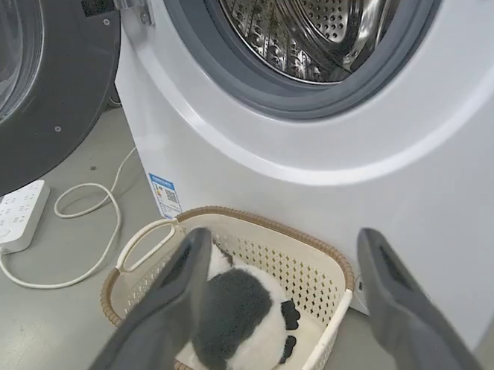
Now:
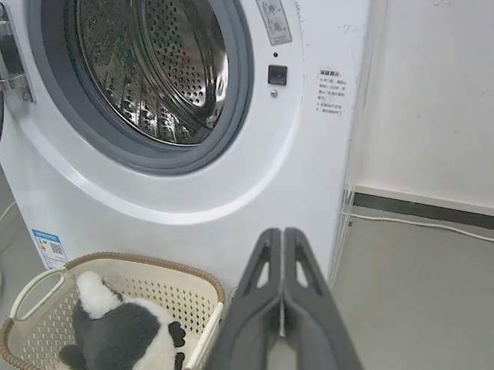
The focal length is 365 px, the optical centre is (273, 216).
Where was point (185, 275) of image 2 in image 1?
[306, 246]
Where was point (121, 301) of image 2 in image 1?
[231, 266]
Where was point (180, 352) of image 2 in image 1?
[291, 336]
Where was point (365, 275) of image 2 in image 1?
out of view
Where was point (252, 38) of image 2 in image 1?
out of view
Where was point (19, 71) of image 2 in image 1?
out of view
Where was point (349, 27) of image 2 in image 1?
out of view
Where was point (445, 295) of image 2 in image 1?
out of view
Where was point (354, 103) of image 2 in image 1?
out of view
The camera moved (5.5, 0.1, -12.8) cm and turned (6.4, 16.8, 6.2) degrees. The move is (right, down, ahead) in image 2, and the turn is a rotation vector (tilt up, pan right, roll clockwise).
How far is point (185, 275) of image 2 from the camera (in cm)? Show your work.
Match in image 1: (306, 246)
Lens distortion: small
With the camera's turn undone = (306, 246) rotated by (-6.4, -16.8, -6.2) degrees = (203, 291)
Disparity in x = 203 - 185 = 18 px
Pixels from centre = 203 - 273 = -70 px
Depth = (focal length * move right - pixels from centre * move ahead) / disparity = (365 * 5.5 - (-70) * (-12.8)) / 18 = (2007.5 - 896) / 18 = 1111.5 / 18 = 61.8 cm
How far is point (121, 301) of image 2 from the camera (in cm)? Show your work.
Match in image 1: (231, 266)
Lens distortion: small
With the camera's turn undone = (231, 266) rotated by (-6.4, -16.8, -6.2) degrees = (122, 325)
Disparity in y = 325 - 301 = 24 px
Pixels from centre = 325 - 216 = 109 px
Depth = (focal length * move down - pixels from centre * move ahead) / disparity = (365 * 0.1 - 109 * (-12.8)) / 24 = (36.5 - (-1395.2)) / 24 = 1431.7 / 24 = 59.7 cm
